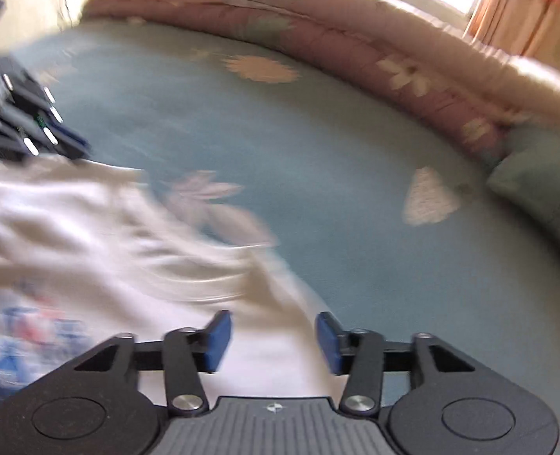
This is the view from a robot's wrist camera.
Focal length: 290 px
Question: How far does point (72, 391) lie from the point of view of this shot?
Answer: Roughly 0.048 m.

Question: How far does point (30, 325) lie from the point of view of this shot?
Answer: Roughly 0.152 m.

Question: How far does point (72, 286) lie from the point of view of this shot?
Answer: Roughly 0.181 m.

